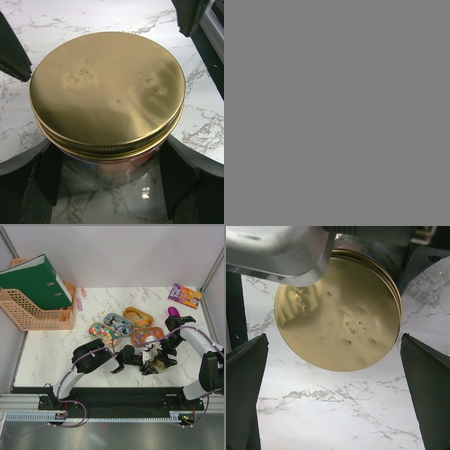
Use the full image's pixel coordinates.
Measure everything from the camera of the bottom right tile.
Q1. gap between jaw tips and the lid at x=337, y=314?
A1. 19 mm in a straight line.

